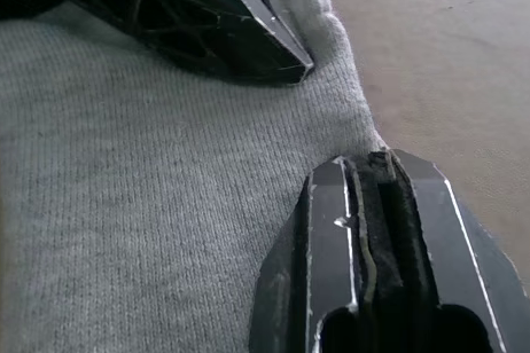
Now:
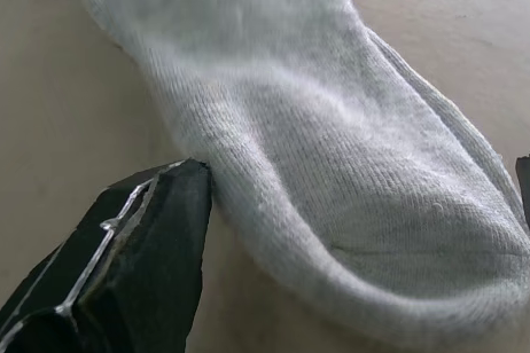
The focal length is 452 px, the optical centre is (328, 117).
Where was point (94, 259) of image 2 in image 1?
on the gripper
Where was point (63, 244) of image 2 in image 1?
on the gripper
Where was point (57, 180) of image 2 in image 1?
out of view
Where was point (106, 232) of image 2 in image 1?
on the gripper
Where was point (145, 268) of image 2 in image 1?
on the gripper
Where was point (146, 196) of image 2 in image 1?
on the gripper
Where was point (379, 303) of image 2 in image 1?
out of view
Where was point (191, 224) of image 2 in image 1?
on the gripper
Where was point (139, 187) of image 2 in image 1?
on the gripper
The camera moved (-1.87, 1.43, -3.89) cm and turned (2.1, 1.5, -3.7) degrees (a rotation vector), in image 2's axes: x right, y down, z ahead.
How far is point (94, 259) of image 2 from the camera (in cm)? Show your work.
In image 1: it moves with the camera, so can't triangulate
Depth: about 6.1 cm
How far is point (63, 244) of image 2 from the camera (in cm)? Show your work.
In image 1: it moves with the camera, so can't triangulate
Depth: about 6.4 cm
